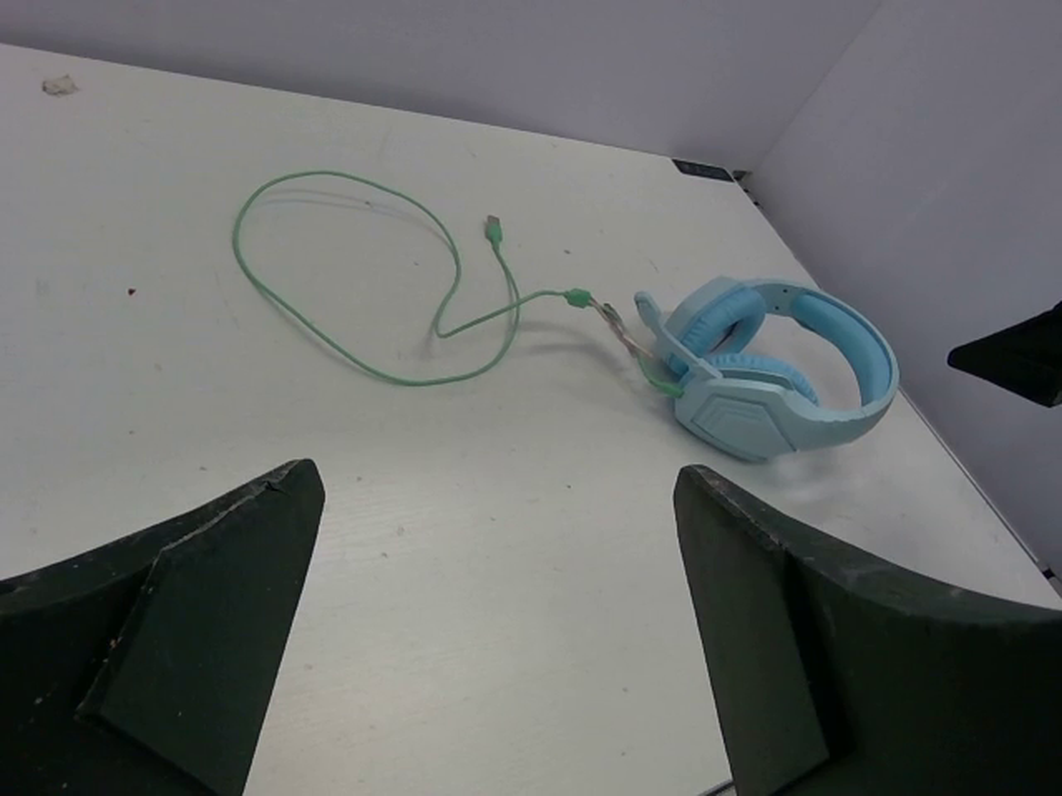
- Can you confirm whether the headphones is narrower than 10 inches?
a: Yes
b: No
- a
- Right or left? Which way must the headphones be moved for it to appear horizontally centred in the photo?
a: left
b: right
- a
